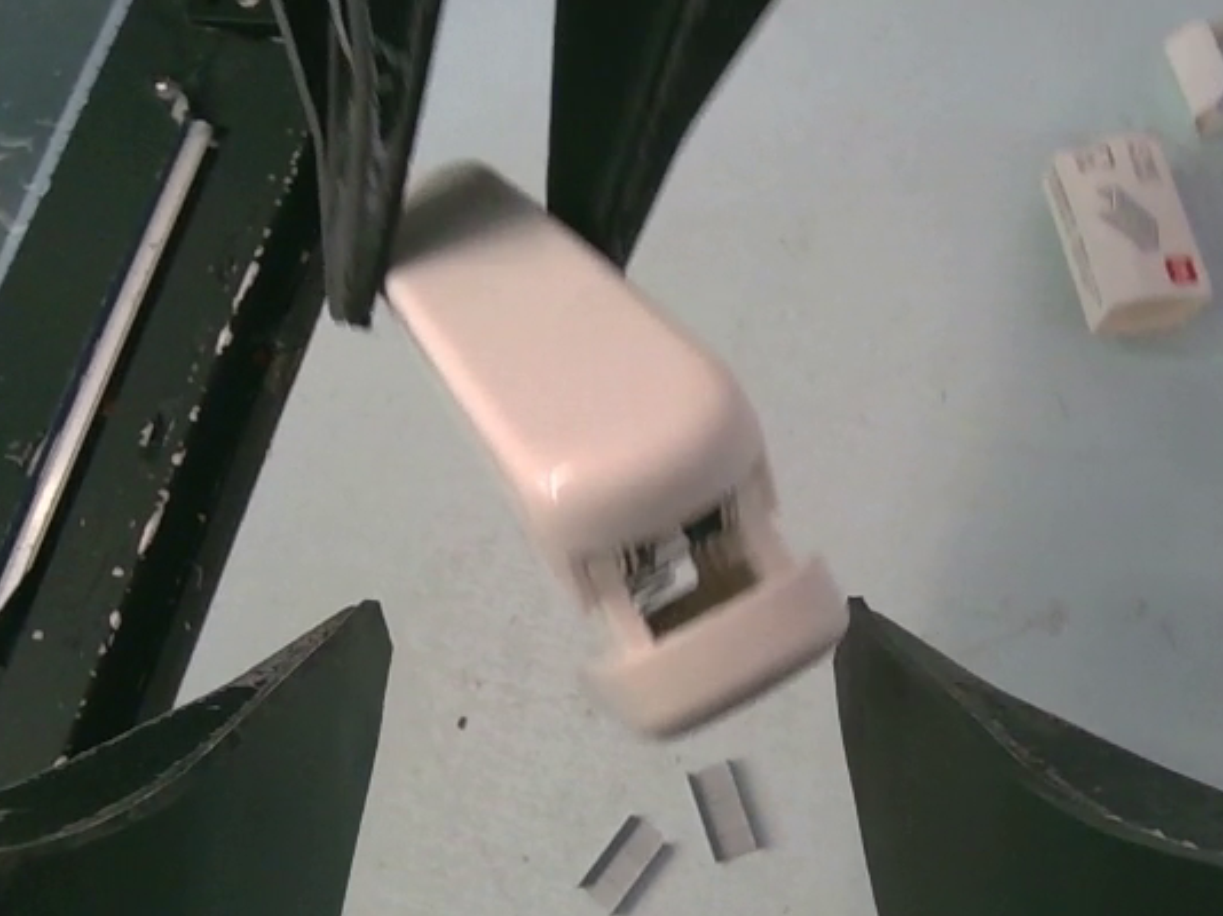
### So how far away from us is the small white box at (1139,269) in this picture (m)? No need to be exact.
The camera is 0.27 m from the small white box at (1139,269).

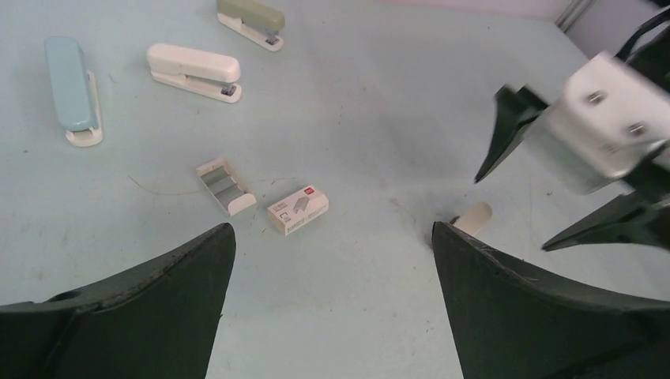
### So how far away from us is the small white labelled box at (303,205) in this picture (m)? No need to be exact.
The camera is 0.33 m from the small white labelled box at (303,205).

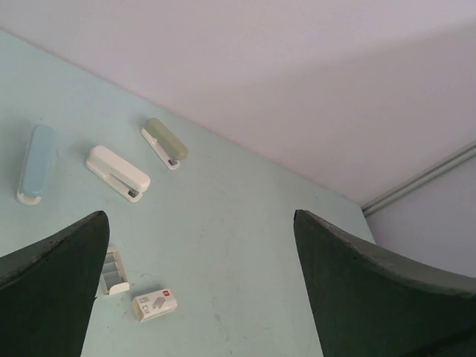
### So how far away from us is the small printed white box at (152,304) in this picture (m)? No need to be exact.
The camera is 0.42 m from the small printed white box at (152,304).

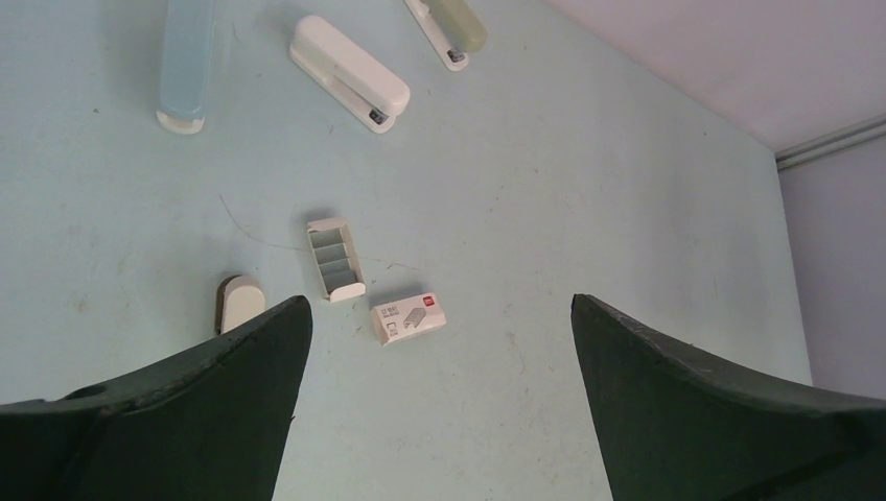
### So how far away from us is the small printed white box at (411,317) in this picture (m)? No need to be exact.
The camera is 0.36 m from the small printed white box at (411,317).

